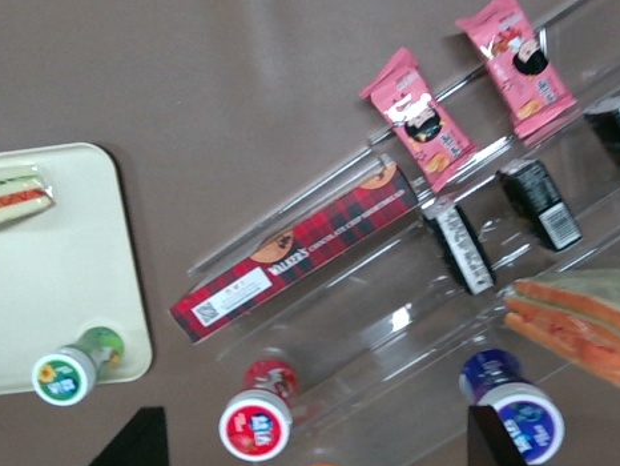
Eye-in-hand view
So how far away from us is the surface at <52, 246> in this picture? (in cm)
58.1 cm.
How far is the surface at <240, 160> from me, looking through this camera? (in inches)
21.5 in.
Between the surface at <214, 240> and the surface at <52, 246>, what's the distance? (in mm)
179 mm.
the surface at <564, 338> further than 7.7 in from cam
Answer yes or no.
Yes.
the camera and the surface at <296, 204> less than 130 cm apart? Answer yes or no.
Yes.
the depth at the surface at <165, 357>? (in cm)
59.2 cm.
